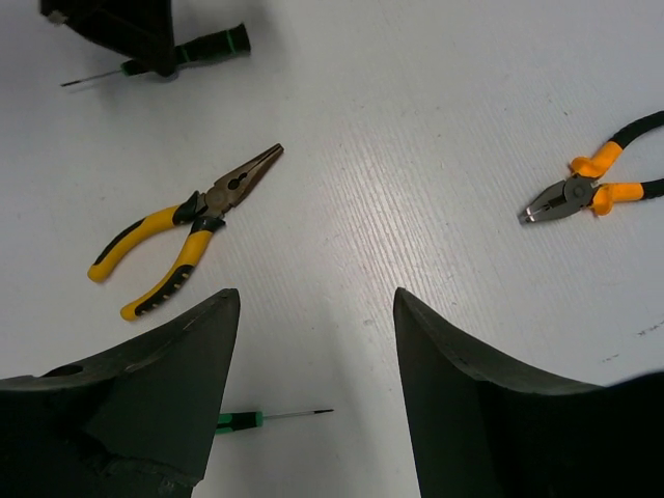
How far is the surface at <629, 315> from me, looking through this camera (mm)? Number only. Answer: 284
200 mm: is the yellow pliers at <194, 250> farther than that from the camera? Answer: yes
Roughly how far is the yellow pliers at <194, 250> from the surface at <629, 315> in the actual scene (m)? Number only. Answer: 0.31
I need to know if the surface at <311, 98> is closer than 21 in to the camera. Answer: yes
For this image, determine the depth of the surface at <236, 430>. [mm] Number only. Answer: 274
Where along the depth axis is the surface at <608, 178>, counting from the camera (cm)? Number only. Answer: 30
